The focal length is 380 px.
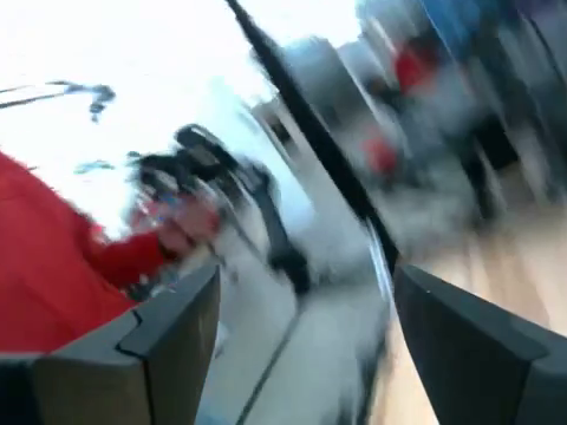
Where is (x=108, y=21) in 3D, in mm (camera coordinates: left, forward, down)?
(1319, 2826, -1433)

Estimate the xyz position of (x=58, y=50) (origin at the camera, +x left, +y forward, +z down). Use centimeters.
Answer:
(159.9, 265.5, -115.3)

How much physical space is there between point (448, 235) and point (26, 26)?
9.954 feet

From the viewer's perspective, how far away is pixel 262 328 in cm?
289.8

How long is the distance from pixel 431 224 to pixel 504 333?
79.7 centimetres

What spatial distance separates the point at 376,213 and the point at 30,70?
279.6cm

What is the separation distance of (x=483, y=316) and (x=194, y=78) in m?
3.418

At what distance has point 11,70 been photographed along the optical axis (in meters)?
2.499

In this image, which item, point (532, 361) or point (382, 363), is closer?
point (532, 361)

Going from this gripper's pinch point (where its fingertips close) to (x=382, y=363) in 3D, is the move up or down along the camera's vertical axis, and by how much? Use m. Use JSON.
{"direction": "down", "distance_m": 0.202}

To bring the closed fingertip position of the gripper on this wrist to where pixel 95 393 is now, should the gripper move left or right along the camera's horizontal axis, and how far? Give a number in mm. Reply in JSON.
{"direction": "left", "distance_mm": 29}

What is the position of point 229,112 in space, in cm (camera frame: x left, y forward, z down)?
(47.7, 337.1, -87.9)

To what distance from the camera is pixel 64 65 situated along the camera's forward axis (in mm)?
2677

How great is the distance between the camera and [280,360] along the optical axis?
2382mm

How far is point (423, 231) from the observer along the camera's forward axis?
2.673 feet

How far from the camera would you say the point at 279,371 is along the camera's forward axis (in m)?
2.290

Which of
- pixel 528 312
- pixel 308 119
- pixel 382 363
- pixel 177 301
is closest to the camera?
pixel 177 301

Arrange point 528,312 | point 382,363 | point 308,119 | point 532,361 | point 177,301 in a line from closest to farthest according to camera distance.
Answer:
point 532,361
point 177,301
point 528,312
point 382,363
point 308,119

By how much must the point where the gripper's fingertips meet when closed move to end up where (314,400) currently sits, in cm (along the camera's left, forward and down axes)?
(-14.6, 177.6, 91.2)

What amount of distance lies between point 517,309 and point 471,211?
0.298 m

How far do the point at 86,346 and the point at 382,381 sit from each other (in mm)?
545

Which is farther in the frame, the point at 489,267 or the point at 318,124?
the point at 318,124

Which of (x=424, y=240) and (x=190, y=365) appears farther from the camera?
(x=424, y=240)

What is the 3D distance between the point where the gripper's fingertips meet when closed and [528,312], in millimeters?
493

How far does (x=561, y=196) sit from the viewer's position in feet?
2.126

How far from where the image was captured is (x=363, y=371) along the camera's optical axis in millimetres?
573

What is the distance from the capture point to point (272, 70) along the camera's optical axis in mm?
721
